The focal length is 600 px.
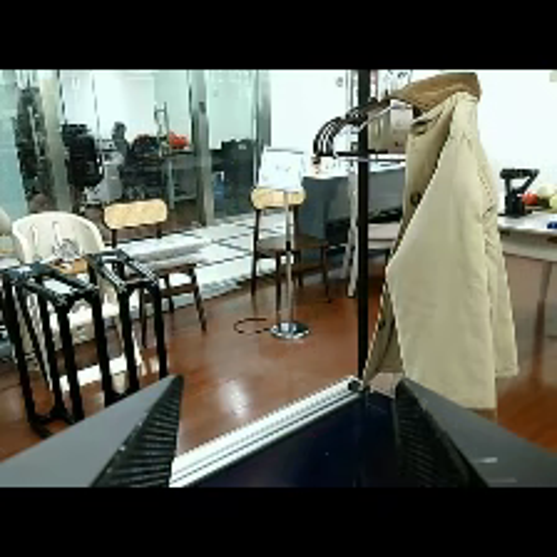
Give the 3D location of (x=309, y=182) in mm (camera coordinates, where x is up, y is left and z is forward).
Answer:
(613, -286, 3454)

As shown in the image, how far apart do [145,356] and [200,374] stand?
28.1 centimetres

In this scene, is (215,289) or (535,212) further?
(215,289)

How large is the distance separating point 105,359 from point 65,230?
2.349 ft

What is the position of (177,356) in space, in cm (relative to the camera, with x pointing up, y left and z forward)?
(-31.5, 37.9, 275.5)

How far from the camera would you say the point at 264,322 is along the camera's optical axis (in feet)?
10.220

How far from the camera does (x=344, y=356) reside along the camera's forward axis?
2.687 m

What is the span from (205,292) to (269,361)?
0.955 metres

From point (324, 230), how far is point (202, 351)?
3.654 feet

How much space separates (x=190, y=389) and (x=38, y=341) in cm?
62.5

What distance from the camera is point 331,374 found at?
2.525 meters

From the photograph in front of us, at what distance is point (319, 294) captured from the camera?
349.1cm

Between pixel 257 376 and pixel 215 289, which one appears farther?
pixel 215 289

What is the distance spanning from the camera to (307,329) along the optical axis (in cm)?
298.7

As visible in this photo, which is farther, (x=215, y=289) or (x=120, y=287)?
(x=215, y=289)

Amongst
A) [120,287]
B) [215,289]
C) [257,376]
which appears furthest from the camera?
[215,289]

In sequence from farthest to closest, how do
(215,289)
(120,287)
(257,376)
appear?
(215,289), (257,376), (120,287)

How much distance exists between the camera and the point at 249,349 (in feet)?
9.202

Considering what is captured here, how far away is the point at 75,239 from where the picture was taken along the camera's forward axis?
238.3 cm

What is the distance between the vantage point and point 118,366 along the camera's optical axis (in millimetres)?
2415

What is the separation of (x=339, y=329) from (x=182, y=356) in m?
0.797

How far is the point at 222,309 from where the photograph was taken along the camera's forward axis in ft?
10.909

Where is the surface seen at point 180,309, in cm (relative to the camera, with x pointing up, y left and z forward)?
(-11.8, 44.7, 334.9)
